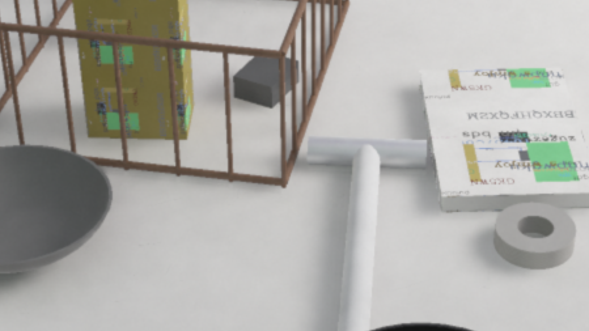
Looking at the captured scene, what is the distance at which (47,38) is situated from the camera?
5.140 feet

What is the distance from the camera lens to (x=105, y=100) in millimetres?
1399

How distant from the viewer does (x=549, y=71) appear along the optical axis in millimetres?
1482

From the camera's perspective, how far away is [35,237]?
51.08 inches

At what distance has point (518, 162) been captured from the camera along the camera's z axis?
135.5 cm

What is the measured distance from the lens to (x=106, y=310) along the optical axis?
122.4cm

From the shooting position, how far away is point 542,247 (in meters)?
1.254

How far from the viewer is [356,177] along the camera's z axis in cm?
133.2
